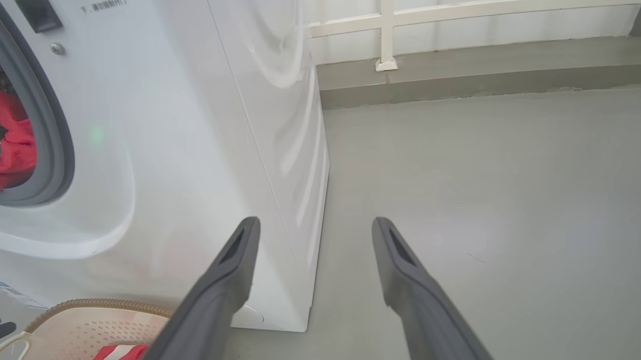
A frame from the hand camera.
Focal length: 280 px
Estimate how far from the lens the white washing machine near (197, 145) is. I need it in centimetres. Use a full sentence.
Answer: Relative to the camera, the white washing machine near (197, 145) sits at a depth of 20.2 centimetres.
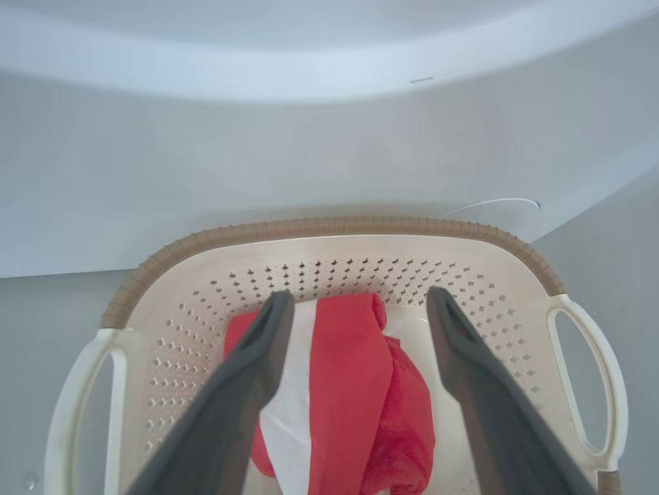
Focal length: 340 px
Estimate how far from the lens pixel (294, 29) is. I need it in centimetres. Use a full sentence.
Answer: Relative to the camera, pixel (294, 29) sits at a depth of 15.1 centimetres.
